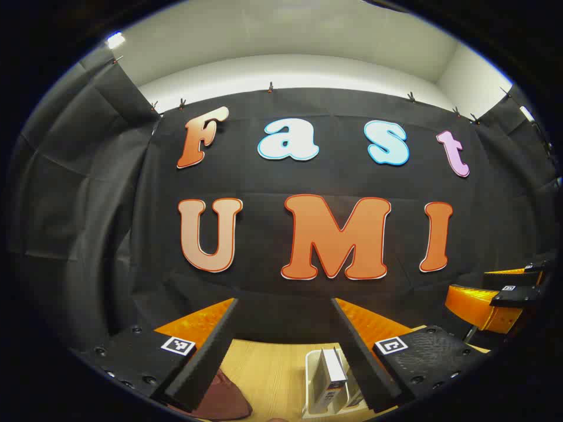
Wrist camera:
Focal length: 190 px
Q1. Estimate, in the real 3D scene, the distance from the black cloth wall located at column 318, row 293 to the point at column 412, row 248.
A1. roughly 40.6 cm

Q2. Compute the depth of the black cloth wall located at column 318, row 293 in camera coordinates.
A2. roughly 60.3 cm

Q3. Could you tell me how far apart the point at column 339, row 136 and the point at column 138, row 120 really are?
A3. roughly 104.9 cm

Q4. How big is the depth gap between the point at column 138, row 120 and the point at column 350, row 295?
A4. roughly 9.5 cm

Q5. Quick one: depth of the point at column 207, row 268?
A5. roughly 65.2 cm

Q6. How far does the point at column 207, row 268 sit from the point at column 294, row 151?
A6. roughly 60.7 cm

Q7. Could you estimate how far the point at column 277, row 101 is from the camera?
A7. roughly 72.8 cm

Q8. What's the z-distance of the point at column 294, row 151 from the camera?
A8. roughly 67.2 cm

